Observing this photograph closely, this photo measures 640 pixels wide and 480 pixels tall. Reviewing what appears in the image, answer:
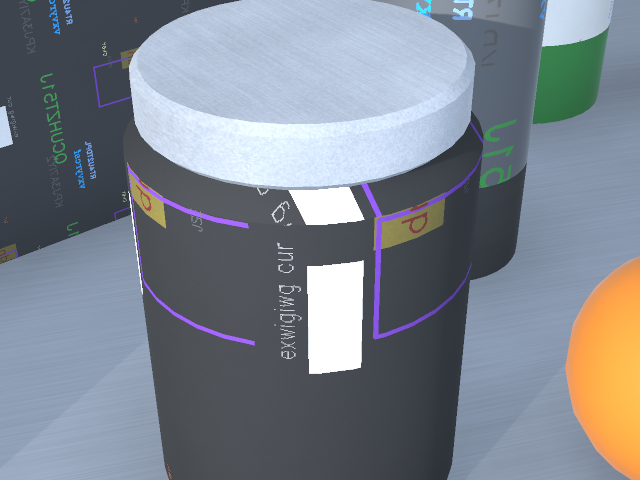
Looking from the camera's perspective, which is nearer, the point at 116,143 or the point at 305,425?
the point at 305,425

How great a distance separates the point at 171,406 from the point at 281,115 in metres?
0.091

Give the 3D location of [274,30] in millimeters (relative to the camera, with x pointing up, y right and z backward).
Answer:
(50, -11, -232)

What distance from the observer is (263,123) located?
0.626ft

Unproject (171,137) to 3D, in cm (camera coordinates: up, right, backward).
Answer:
(2.1, -3.1, -20.2)

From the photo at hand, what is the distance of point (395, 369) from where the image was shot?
0.225 metres

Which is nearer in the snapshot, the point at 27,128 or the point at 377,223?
the point at 377,223

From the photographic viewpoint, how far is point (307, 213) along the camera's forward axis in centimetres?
19.7

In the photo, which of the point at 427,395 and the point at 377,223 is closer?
the point at 377,223

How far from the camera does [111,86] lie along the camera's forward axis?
1.220 ft

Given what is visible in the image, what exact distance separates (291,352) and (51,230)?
197 mm

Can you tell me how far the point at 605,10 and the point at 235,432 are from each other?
1.030 ft

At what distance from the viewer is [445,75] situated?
209 mm

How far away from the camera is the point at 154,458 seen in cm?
29.0

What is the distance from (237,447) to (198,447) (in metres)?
0.014

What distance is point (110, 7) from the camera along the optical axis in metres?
0.357

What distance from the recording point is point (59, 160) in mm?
371
